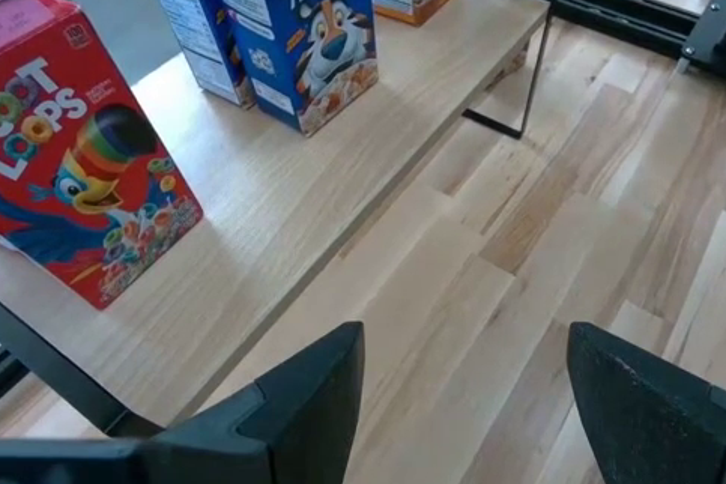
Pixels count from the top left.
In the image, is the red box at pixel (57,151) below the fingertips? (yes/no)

No.

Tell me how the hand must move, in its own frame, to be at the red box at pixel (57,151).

Left: 154 millimetres, then up: 32 millimetres, then forward: 92 millimetres.

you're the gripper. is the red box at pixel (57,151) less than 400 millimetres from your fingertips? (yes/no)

Yes.

